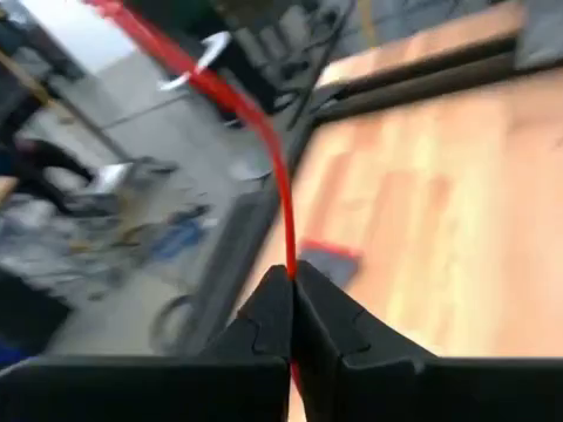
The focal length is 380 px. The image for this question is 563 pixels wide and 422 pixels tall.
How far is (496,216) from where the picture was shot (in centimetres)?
36.2

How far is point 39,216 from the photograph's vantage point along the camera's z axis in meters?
2.581

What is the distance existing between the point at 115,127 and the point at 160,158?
1.463 m

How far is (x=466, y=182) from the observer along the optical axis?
40.4cm

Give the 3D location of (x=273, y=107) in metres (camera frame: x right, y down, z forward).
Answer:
(-0.051, -0.635, 2.337)

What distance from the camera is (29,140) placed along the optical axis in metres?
2.338

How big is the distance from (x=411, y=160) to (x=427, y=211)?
8.6 cm

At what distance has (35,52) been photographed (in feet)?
6.868

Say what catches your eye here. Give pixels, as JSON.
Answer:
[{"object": "thin red cord", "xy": [276, 164]}]

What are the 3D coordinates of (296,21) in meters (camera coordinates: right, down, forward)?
(0.101, -1.369, 2.759)

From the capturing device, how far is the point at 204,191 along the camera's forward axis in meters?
2.203

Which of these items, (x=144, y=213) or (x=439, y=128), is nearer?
(x=439, y=128)

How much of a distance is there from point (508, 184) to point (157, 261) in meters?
1.879

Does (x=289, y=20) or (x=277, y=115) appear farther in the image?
(x=289, y=20)

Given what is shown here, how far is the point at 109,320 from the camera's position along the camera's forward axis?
74.89 inches

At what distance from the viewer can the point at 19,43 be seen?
2040 mm

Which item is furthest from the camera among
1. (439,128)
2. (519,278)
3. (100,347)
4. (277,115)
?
(277,115)

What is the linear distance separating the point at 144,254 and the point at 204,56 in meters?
1.128
